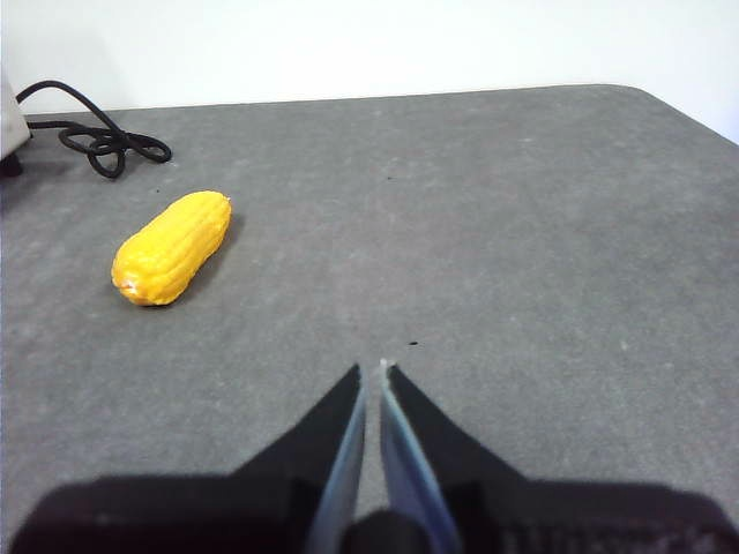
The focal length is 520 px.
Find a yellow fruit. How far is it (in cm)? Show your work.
Pixel: (155, 264)
Endpoints: (150, 221), (198, 269)
Span in pixels = √((198 - 150)² + (269 - 221)²) = 68 px
Physical span ≈ 4.6 cm
Distance = focal length × physical span / span in pixels = 520 × 4.6 / 68 = 35.2 cm
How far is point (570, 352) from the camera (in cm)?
30.5
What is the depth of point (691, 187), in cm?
47.6
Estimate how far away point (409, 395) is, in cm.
10.9
